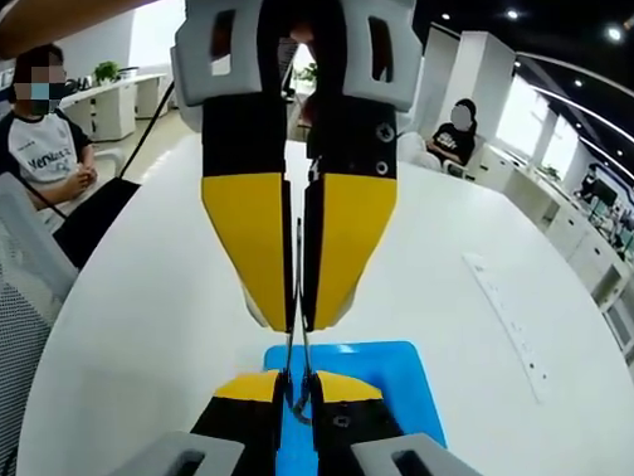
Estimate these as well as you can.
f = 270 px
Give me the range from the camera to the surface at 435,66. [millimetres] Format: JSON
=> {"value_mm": 3496}
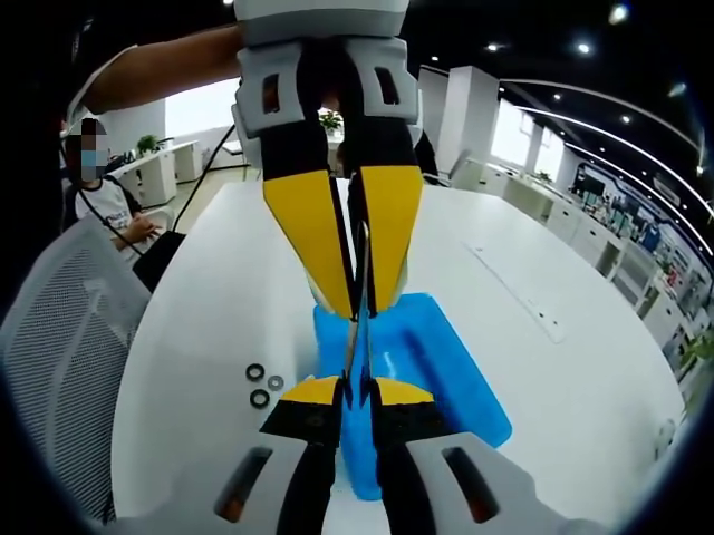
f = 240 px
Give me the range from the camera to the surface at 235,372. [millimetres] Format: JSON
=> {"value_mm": 190}
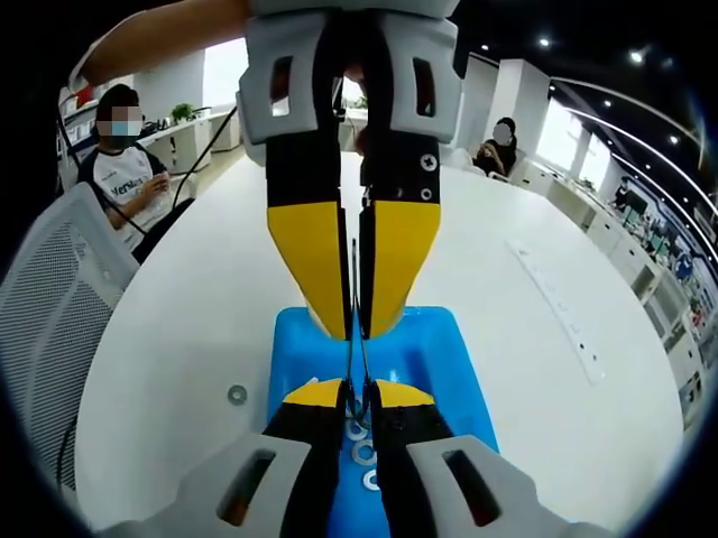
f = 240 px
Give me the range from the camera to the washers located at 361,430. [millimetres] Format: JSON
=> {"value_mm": 137}
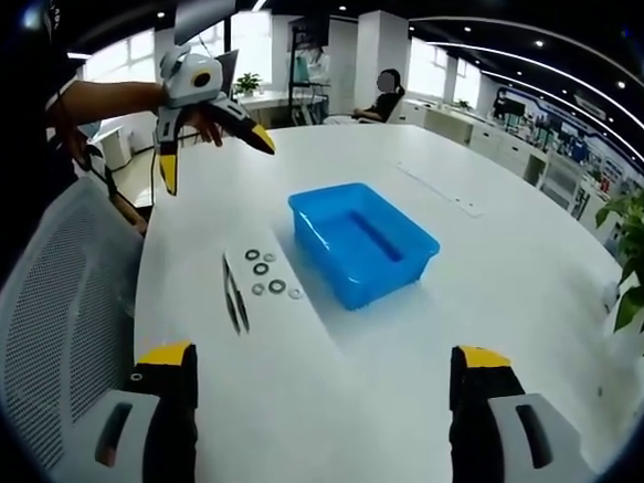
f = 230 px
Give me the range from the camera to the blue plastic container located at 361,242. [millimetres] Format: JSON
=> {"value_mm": 316}
